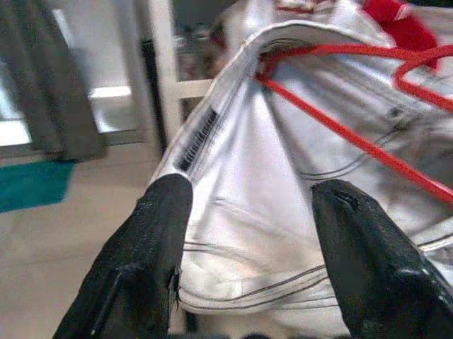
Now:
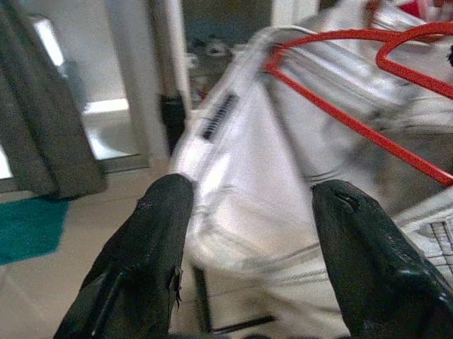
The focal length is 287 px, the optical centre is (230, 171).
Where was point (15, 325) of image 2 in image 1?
[30, 252]
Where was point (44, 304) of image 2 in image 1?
[53, 238]
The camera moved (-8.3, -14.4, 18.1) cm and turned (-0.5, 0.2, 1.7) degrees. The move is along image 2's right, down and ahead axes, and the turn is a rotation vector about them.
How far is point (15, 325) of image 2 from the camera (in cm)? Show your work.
Match in image 1: (30, 252)
Lens distortion: small
With the camera's turn undone = (30, 252) rotated by (0.5, -0.2, -1.7) degrees = (31, 255)
Shift in y = 255 − 325 = -70 px
Pixels from centre = 255 − 171 = 84 px
Depth = (focal length × move down − pixels from centre × move ahead) ÷ shift = (287 × (-14.4) − 84 × 18.1) ÷ (-70) = (-4132.8 − 1520.4) ÷ (-70) = -5653.2 ÷ (-70) = 80.8 cm
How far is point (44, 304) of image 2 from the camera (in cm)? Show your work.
Match in image 1: (53, 238)
Lens distortion: small
With the camera's turn undone = (53, 238) rotated by (0.5, -0.2, -1.7) degrees = (54, 241)
Shift in y = 241 − 304 = -63 px
Pixels from centre = 241 − 171 = 70 px
Depth = (focal length × move down − pixels from centre × move ahead) ÷ shift = (287 × (-14.4) − 70 × 18.1) ÷ (-63) = (-4132.8 − 1267) ÷ (-63) = -5399.8 ÷ (-63) = 85.7 cm
